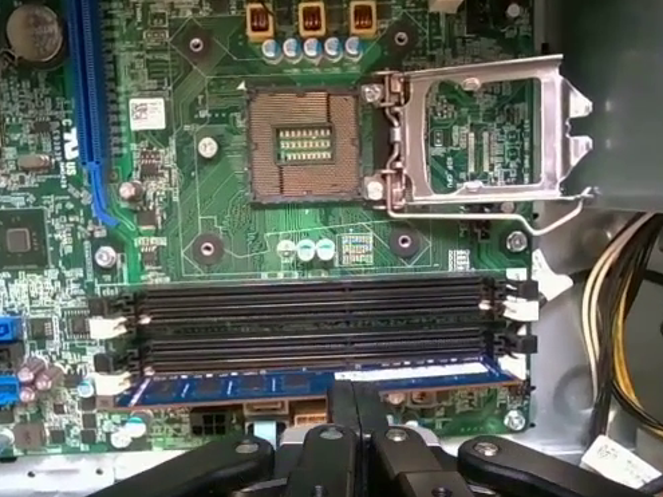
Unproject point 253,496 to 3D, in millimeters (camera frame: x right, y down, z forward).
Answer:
(-15, 49, 104)

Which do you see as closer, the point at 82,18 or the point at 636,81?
the point at 636,81

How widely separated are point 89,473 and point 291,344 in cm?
10.5

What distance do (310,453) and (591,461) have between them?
0.139 metres

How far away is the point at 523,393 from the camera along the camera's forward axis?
0.695 feet

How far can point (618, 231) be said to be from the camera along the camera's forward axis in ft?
0.692

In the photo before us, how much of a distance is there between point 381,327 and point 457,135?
0.254 ft

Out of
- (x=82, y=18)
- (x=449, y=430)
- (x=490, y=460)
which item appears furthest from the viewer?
(x=449, y=430)

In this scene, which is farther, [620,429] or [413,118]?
[620,429]

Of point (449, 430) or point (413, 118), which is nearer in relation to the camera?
point (413, 118)

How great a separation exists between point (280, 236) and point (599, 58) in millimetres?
123

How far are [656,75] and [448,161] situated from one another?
0.072 meters

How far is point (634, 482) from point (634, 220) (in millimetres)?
94

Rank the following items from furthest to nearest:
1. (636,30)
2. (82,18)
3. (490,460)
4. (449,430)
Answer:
(449,430) > (82,18) > (636,30) > (490,460)

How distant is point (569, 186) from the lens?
0.602 feet

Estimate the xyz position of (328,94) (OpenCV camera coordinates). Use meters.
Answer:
(-0.001, -0.056, 0.194)

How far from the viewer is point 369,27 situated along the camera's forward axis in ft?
0.619

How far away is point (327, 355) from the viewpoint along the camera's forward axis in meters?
0.201

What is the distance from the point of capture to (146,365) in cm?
19.7

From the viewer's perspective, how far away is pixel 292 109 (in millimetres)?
194

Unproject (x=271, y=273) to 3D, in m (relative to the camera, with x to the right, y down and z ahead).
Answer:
(-0.023, 0.010, 0.201)

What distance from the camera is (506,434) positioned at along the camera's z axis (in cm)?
22.2

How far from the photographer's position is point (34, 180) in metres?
0.193
